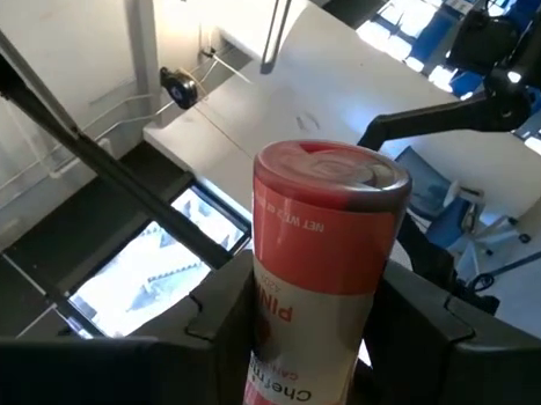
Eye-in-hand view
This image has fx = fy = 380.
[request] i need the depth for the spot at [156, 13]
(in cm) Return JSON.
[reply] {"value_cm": 305.1}
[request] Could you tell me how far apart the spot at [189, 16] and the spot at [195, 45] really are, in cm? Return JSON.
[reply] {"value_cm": 31.9}
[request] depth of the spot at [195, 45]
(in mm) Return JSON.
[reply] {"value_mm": 3651}
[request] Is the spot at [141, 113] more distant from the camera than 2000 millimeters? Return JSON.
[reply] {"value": true}
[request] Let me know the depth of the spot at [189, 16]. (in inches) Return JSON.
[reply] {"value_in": 132.5}
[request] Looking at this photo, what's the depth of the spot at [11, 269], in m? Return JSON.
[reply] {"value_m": 3.350}
